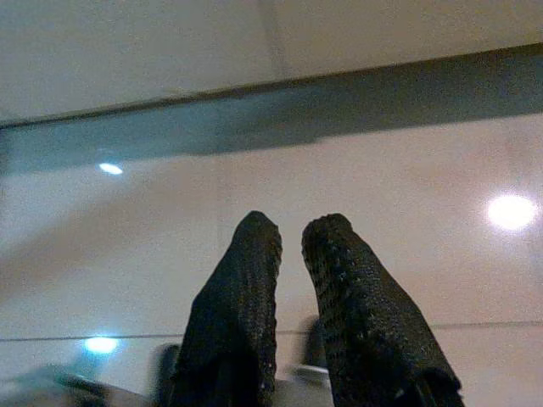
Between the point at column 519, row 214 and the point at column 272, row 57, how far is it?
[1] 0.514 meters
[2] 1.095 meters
[1]
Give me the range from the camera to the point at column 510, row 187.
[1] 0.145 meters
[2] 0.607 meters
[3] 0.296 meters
[2]
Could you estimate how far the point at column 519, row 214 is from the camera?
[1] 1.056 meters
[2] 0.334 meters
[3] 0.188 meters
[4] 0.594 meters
[4]
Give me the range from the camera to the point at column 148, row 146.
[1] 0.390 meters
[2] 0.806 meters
[2]
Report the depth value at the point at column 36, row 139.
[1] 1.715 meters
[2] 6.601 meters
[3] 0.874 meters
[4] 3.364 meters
[3]
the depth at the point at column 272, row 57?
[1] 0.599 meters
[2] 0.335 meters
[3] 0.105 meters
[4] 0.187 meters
[1]
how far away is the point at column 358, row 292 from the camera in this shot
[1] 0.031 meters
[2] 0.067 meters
[2]
